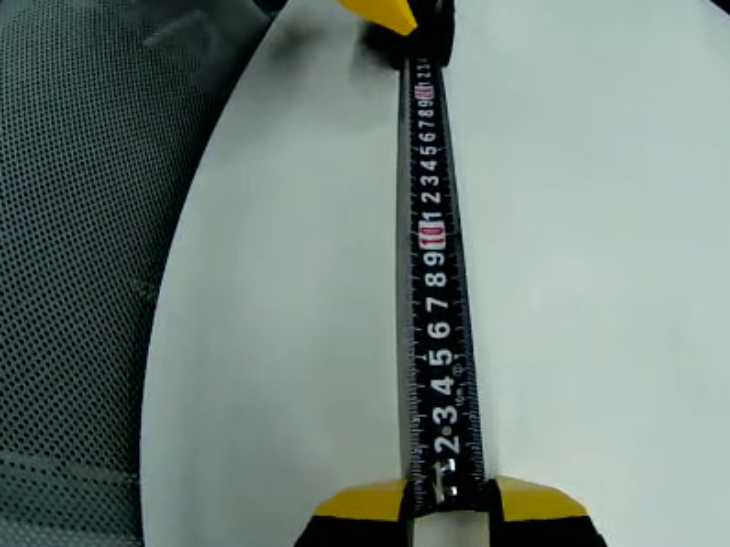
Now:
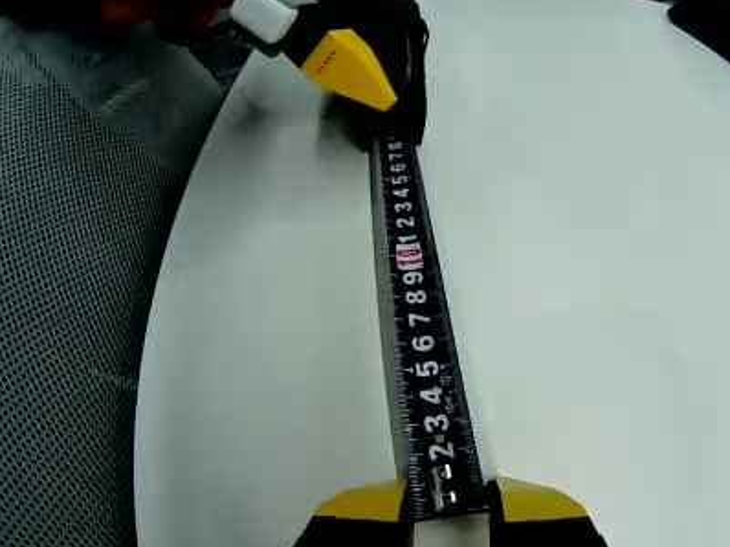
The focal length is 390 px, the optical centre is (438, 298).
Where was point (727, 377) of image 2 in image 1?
[718, 301]
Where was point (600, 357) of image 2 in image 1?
[594, 259]
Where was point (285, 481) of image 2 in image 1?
[291, 342]
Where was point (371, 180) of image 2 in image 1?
[400, 97]
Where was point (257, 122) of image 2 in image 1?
[298, 46]
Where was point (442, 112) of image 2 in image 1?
[471, 48]
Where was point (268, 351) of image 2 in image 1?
[292, 230]
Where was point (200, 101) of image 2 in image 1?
[245, 32]
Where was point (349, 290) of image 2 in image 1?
[371, 183]
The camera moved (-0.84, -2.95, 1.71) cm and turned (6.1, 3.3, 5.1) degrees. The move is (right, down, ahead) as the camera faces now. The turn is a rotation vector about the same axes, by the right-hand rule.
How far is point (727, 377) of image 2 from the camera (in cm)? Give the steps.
Match in image 1: (718, 301)
Lens distortion: too large to triangulate
Estimated depth ≈ 14.1 cm
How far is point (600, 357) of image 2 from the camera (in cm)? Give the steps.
Match in image 1: (594, 259)
Lens distortion: too large to triangulate
Estimated depth ≈ 14.9 cm
